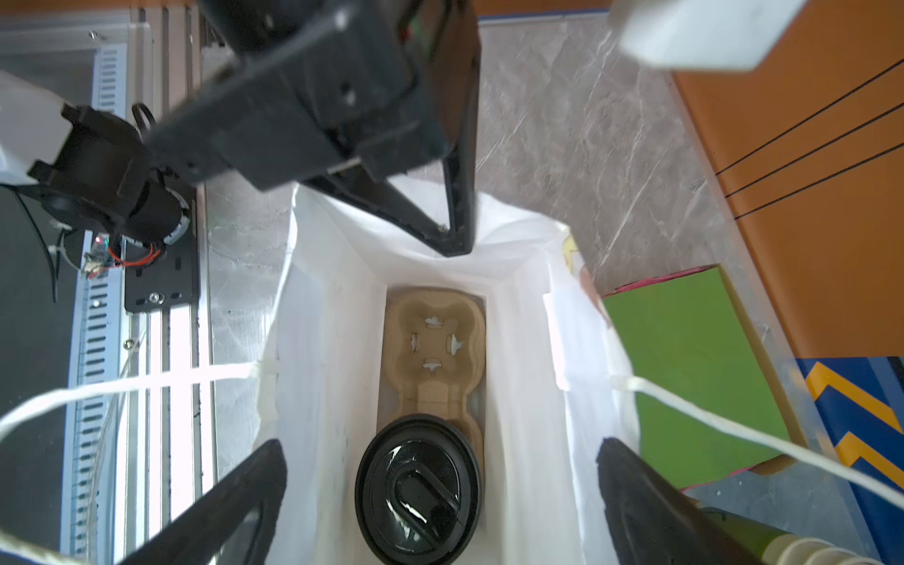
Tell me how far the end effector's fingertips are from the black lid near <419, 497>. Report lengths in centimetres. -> 15.7
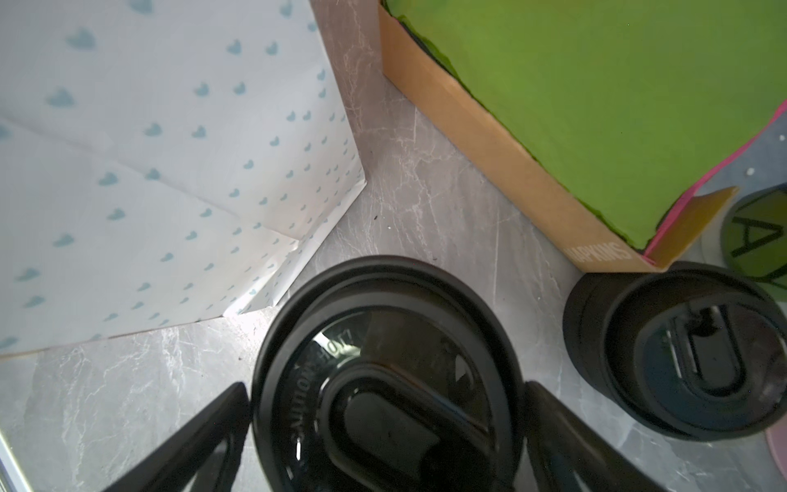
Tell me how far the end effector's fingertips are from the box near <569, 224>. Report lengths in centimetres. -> 14.3
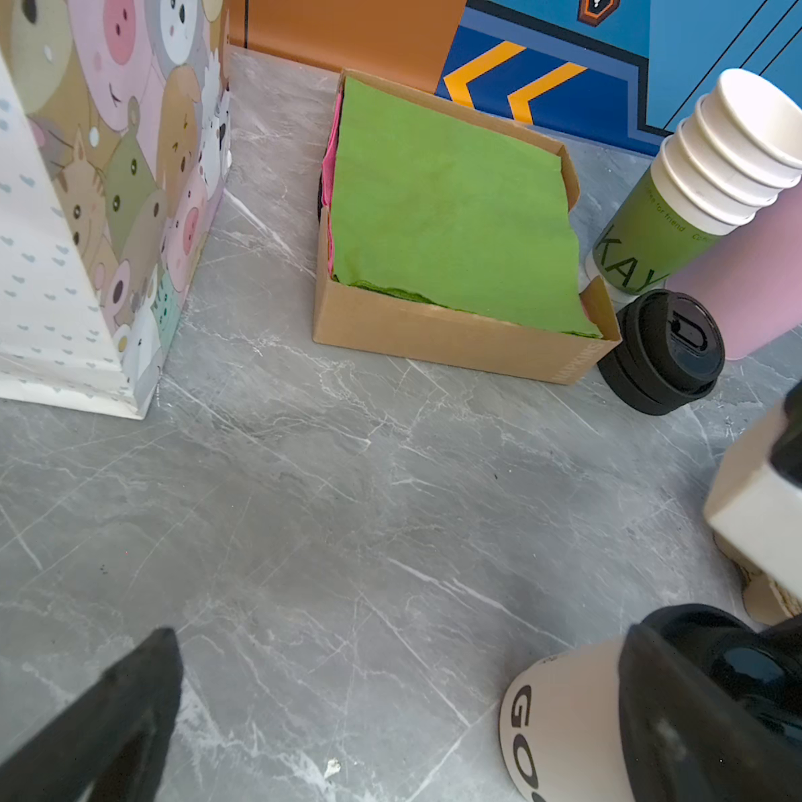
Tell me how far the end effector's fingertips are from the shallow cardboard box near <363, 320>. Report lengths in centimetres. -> 21.0
